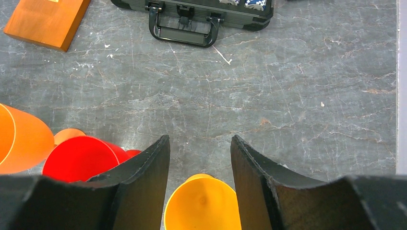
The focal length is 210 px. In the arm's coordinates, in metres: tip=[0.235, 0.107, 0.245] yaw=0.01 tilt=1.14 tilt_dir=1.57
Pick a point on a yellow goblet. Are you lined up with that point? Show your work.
Yellow goblet: at (204, 206)
Where the gripper would land if lowered straight down: (198, 157)
Error right in the image ≈ 0.005 m
Error up in the image ≈ -0.059 m
Image right, in the arm's axes = (cos(yaw), sin(yaw)) = (cos(0.01), sin(0.01)) = (1.000, 0.010)
Image up, in the arm's axes = (-sin(yaw), cos(yaw)) = (-0.010, 1.000)
Move = error right × image right + error up × image up = 0.005 × (1.000, 0.010) + (-0.059) × (-0.010, 1.000) = (0.006, -0.059) m
Goal = tip + move = (0.235, 0.107) + (0.006, -0.059) = (0.241, 0.048) m
Distance to move = √(0.006² + (-0.059)²) = 0.059 m
Lined up (within 0.02 m)? 0.059 ≥ 0.02, so no
